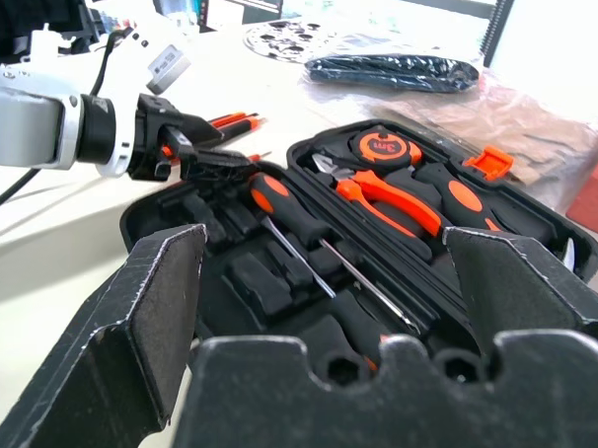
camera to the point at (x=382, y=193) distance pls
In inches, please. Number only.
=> 13.1
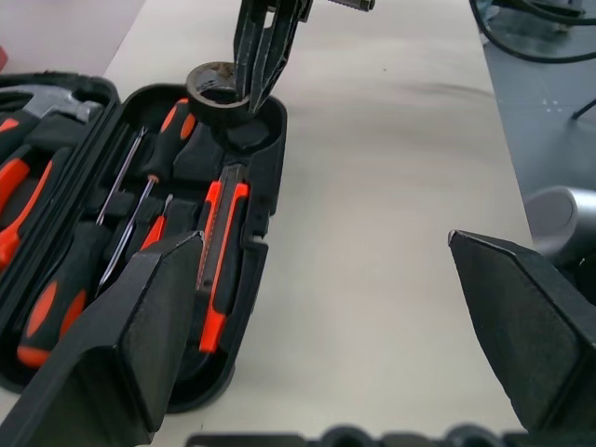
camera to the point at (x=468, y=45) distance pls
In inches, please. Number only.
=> 15.2
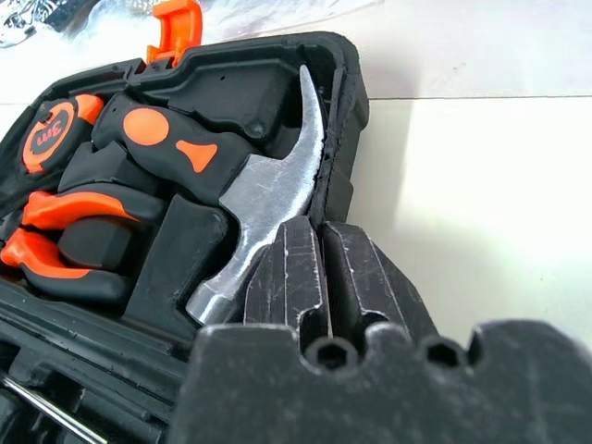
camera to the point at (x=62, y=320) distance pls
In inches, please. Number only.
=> 4.8
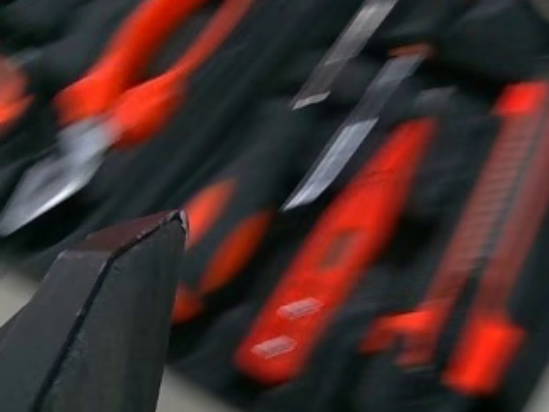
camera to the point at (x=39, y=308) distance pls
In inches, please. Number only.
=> 2.9
